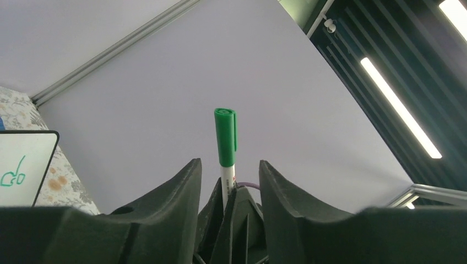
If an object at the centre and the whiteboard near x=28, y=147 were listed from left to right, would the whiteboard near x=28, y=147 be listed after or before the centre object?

before

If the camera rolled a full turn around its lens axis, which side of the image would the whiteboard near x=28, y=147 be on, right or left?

left

